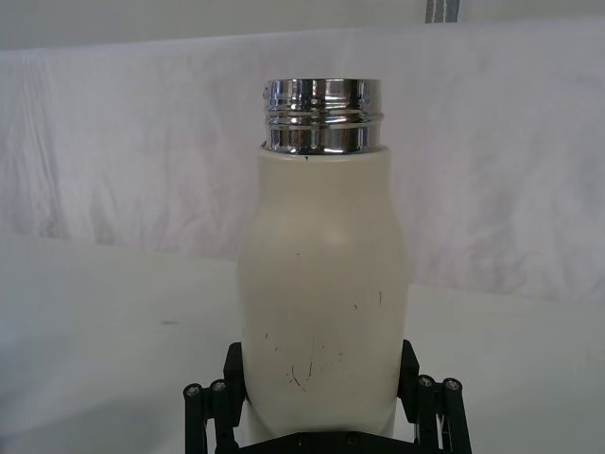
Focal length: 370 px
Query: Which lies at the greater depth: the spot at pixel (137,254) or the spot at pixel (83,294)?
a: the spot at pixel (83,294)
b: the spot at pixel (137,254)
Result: b: the spot at pixel (137,254)
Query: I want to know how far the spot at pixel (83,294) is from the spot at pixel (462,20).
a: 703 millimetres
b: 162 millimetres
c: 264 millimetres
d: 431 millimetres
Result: a: 703 millimetres
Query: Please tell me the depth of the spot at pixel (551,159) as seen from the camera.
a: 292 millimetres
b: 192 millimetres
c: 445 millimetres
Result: c: 445 millimetres
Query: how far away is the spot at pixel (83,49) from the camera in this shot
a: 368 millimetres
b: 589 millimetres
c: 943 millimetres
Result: b: 589 millimetres
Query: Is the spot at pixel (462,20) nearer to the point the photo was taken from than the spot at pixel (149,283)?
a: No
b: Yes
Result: a: No
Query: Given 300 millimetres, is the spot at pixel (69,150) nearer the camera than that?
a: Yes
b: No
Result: b: No
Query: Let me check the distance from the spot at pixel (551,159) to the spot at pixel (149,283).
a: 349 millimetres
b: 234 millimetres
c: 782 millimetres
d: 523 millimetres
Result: d: 523 millimetres
